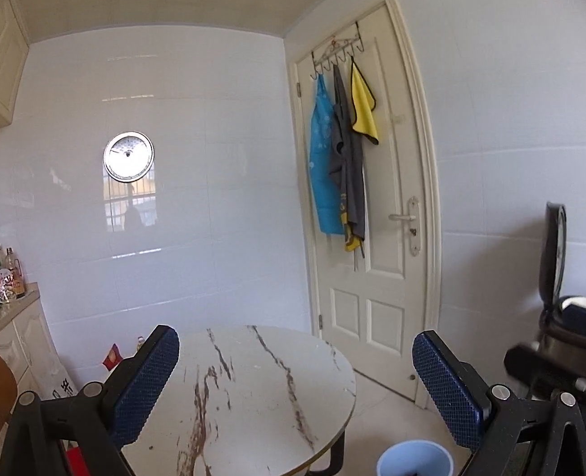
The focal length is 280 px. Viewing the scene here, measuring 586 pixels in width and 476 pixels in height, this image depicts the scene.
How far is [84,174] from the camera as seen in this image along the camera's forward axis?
1.222 metres

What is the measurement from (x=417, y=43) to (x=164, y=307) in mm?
1876

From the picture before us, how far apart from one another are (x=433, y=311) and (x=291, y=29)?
2061 mm

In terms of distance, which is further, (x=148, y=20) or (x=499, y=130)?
(x=148, y=20)

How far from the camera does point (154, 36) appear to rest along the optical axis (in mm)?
1333

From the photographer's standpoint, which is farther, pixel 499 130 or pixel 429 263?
pixel 429 263

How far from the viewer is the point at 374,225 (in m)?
1.396

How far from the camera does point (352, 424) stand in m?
0.999

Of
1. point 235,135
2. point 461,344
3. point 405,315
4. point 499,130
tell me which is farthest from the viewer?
point 235,135

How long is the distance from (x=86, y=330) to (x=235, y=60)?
1.935 metres

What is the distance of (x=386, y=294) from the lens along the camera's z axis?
1365mm

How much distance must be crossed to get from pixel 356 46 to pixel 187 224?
138.7 centimetres

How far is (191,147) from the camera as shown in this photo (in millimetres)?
1541

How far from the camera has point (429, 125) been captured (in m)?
1.016

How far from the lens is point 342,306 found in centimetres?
168.8

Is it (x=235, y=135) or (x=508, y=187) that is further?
(x=235, y=135)

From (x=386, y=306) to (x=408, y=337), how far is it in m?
0.198

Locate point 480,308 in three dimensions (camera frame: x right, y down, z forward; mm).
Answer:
(735, 271, 913)

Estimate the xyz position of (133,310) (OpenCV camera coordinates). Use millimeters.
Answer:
(-899, 405, 1388)

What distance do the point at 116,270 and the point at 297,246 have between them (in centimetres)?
116.8

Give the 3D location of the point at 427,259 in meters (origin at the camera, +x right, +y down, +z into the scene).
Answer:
(0.579, 0.090, 1.131)

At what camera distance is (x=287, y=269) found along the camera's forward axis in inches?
74.97

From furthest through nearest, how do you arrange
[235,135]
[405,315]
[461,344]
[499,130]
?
[235,135]
[405,315]
[461,344]
[499,130]
